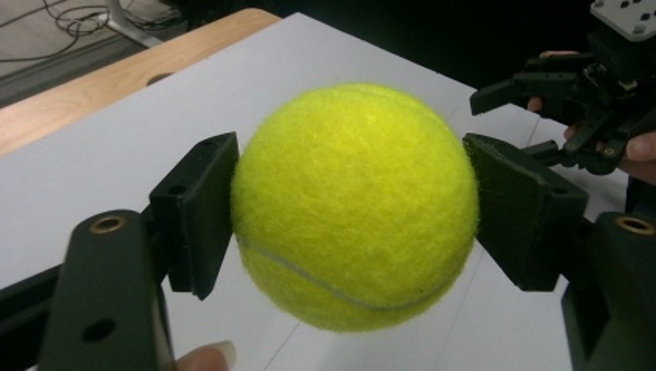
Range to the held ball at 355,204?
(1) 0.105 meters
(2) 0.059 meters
2
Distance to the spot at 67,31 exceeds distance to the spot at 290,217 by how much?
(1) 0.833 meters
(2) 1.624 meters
2
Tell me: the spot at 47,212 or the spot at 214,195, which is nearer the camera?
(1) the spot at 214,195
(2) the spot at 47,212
1
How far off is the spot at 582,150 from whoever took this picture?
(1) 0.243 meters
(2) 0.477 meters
1
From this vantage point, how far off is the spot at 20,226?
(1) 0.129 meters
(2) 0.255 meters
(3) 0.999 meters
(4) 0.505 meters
2
